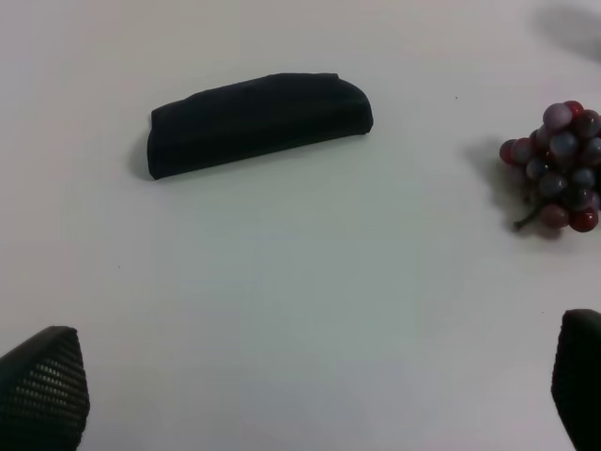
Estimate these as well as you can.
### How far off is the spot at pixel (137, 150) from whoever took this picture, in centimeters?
Looks like 44.8 centimeters.

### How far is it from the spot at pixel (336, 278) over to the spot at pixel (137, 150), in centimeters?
It comes to 18.8 centimeters.

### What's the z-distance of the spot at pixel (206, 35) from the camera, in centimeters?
Somewhere near 51.8 centimeters.

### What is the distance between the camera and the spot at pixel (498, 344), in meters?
0.366 meters, roughly.

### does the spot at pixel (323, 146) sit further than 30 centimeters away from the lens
yes

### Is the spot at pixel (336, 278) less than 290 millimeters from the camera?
no

